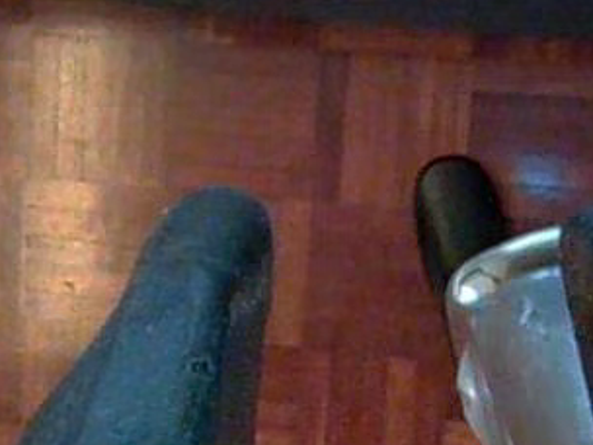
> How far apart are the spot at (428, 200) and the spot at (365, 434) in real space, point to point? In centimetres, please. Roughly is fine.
About 22 cm
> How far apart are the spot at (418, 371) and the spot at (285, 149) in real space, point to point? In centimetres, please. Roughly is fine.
About 23 cm
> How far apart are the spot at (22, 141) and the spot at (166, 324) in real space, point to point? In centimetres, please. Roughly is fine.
About 70 cm
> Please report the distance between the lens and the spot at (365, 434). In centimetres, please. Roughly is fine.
About 71 cm
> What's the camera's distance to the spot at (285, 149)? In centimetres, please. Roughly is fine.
About 69 cm
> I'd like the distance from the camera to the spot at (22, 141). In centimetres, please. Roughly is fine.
About 73 cm
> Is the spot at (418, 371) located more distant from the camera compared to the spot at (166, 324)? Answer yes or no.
Yes
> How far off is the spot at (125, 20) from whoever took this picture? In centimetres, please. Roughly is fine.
About 70 cm
